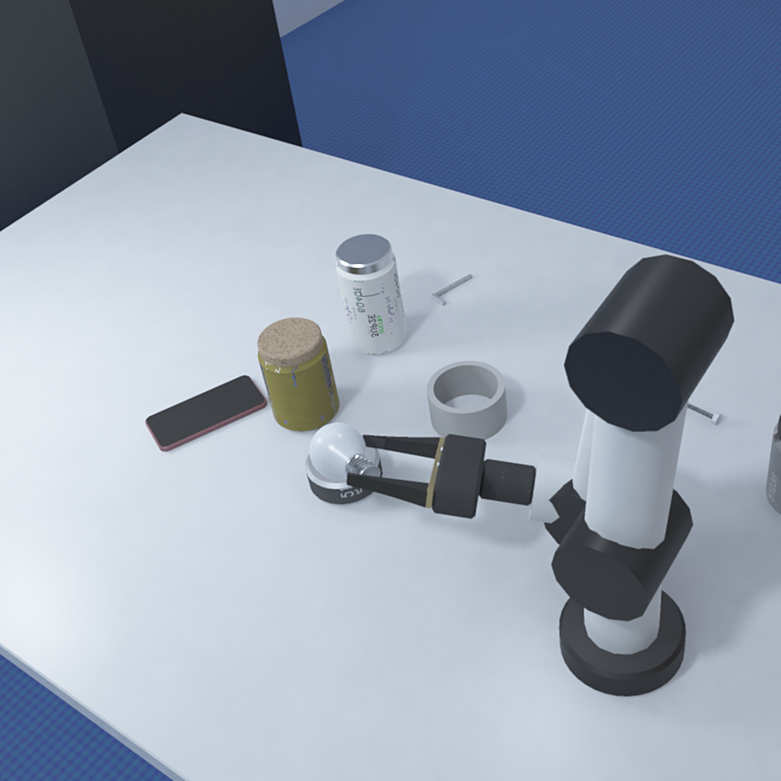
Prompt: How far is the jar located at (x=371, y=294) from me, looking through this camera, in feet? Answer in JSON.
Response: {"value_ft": 4.5}

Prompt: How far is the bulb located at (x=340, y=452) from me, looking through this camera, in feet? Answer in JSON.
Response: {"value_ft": 3.7}

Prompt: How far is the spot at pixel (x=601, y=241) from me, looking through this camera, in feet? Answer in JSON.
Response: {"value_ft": 5.2}

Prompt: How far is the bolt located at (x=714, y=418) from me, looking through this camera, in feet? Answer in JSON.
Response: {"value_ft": 4.2}

